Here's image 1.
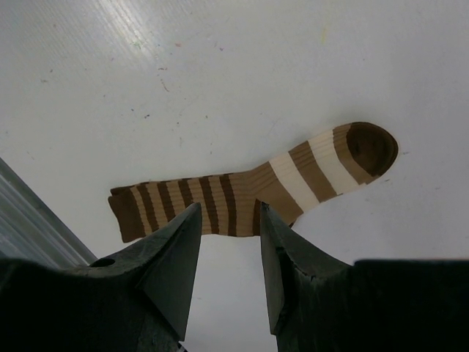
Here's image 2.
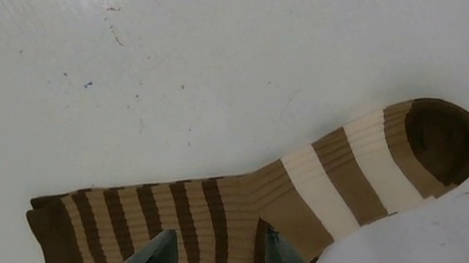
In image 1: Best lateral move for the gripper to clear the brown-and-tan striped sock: left.
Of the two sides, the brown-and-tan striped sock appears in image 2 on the right.
